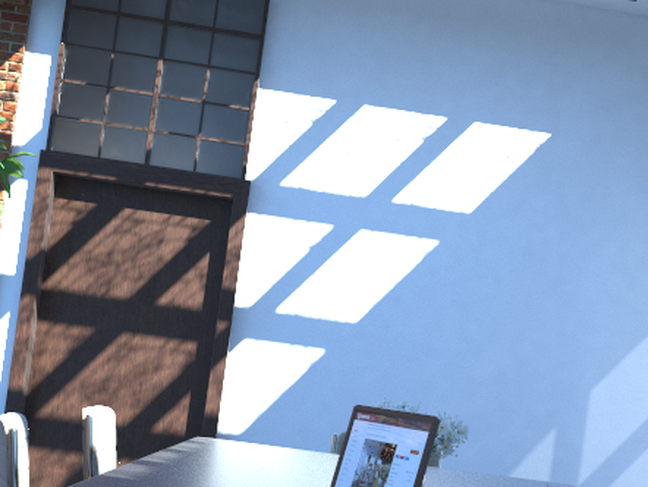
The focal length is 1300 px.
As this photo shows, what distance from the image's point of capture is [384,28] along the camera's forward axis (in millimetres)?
9178

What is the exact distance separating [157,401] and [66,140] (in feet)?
6.06

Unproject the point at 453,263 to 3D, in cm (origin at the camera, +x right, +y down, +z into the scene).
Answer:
(90, 13, 900)

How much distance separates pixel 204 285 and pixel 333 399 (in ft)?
3.87

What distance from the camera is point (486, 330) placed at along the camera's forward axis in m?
8.95

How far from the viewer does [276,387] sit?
29.2 ft

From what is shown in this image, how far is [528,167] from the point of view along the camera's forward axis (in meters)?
9.07

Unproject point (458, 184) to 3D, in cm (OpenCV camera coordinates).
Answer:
(93, -41, 906)

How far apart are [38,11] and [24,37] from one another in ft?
0.72

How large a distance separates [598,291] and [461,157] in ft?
4.38

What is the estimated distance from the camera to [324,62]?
915 centimetres

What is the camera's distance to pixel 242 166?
9024 millimetres

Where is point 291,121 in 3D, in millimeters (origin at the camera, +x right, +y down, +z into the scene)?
(-216, -827, 9108)

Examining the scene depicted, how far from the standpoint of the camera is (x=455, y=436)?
3.90 meters

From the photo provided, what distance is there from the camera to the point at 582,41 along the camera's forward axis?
917 centimetres

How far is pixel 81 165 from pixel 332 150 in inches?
65.9

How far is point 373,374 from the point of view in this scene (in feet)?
29.3

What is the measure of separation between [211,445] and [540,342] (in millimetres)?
3914
